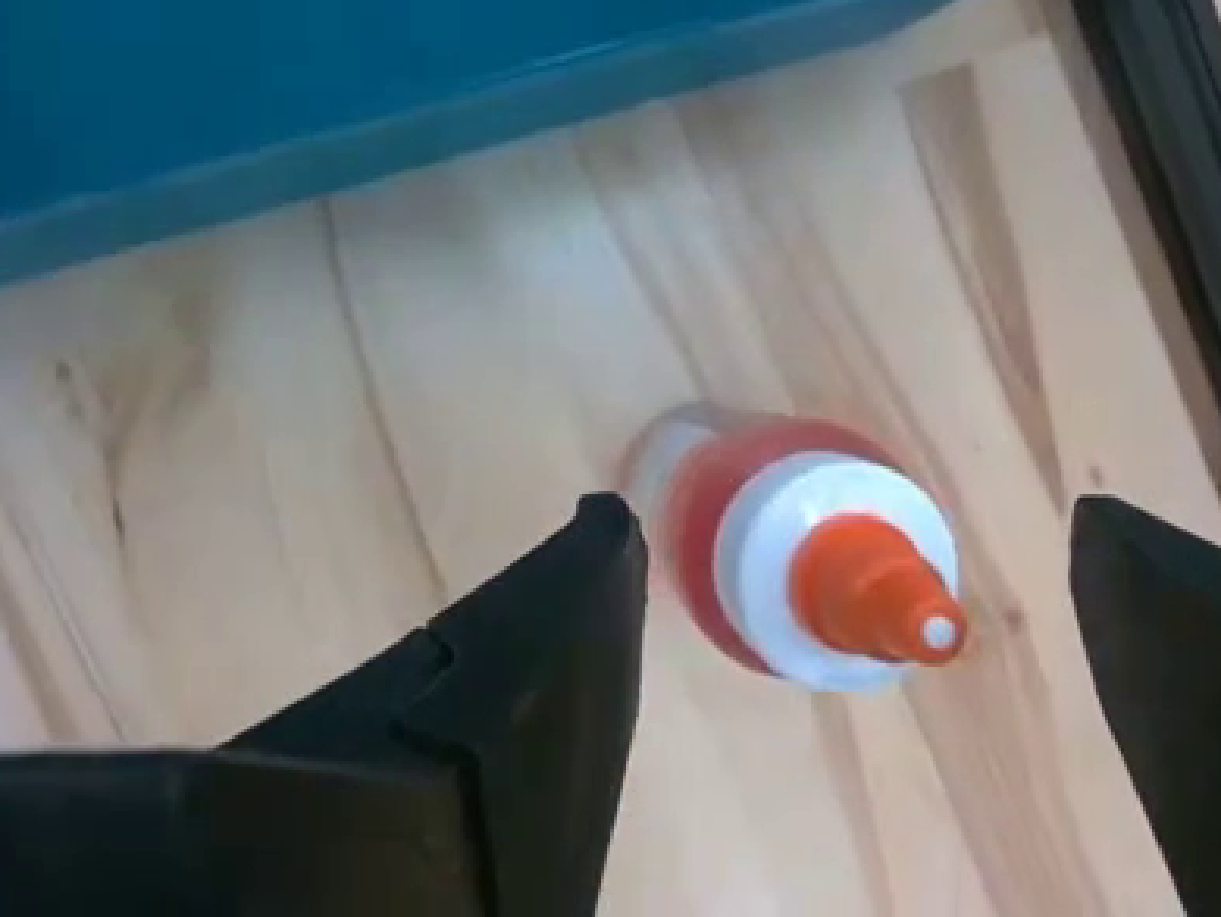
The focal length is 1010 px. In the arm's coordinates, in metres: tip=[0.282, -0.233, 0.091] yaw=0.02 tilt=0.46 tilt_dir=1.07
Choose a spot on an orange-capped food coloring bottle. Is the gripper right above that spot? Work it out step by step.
Orange-capped food coloring bottle: pixel (809, 571)
Spot straight below the gripper: (861, 529)
Offset right in the image: about -0.004 m
Offset up in the image: about -0.005 m
Image right, in the arm's axes = (cos(yaw), sin(yaw)) = (cos(0.02), sin(0.02)) = (1.000, 0.020)
Image up, in the arm's axes = (-sin(yaw), cos(yaw)) = (-0.020, 1.000)
Move = offset right * image right + offset up * image up = -0.004 * (1.000, 0.020) + (-0.005) * (-0.020, 1.000) = (-0.004, -0.005) m
Target = tip + move = (0.282, -0.233) + (-0.004, -0.005) = (0.278, -0.238) m
Length of the move = sqrt((-0.004)^2 + (-0.005)^2) = 0.006 m
Lined up (within 0.02 m)? 0.006 < 0.02, so yes
